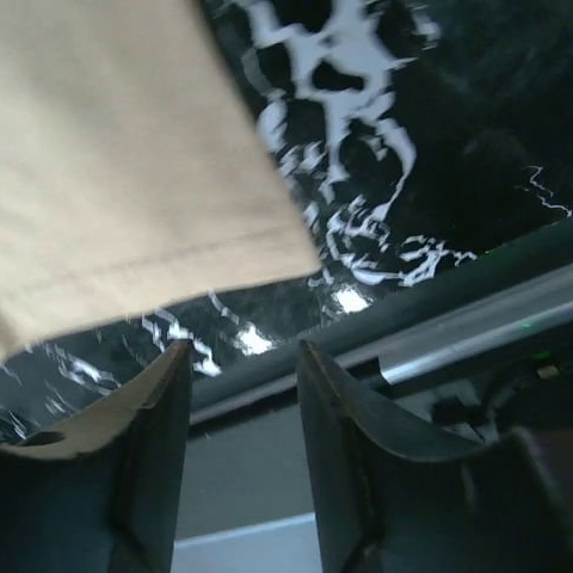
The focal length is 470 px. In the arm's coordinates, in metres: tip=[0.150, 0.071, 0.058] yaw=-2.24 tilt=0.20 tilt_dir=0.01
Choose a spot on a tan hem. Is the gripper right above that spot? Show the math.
Tan hem: at (161, 267)
Going straight down, the gripper lands at: (260, 258)
Offset right in the picture: about -0.042 m
Offset up in the picture: about -0.009 m
Picture right, in the arm's axes = (cos(yaw), sin(yaw)) = (cos(-2.24), sin(-2.24)) = (-0.620, -0.784)
Picture up, in the arm's axes = (-sin(yaw), cos(yaw)) = (0.784, -0.620)
Move = offset right * picture right + offset up * picture up = -0.042 * (-0.620, -0.784) + (-0.009) * (0.784, -0.620) = (0.019, 0.039) m
Goal = tip + move = (0.150, 0.071) + (0.019, 0.039) = (0.169, 0.110) m
Distance to move = sqrt(0.019^2 + 0.039^2) = 0.043 m
Lined up (within 0.02 m)? 0.043 >= 0.02, so no
